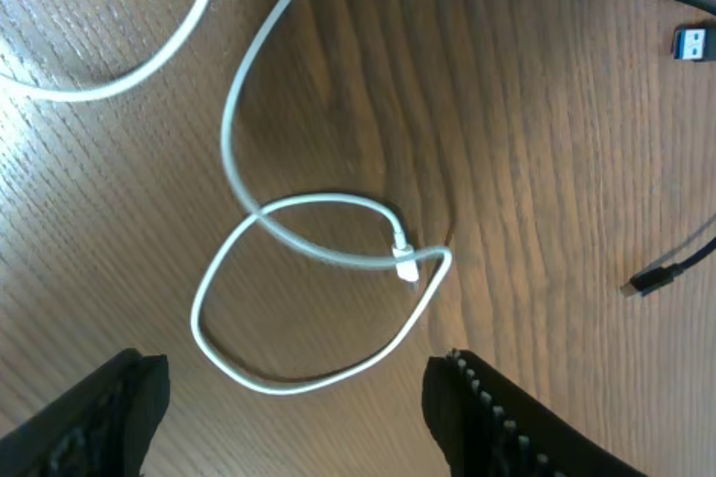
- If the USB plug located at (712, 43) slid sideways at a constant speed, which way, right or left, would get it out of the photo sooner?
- Right.
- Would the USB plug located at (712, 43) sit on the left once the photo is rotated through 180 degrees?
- Yes.
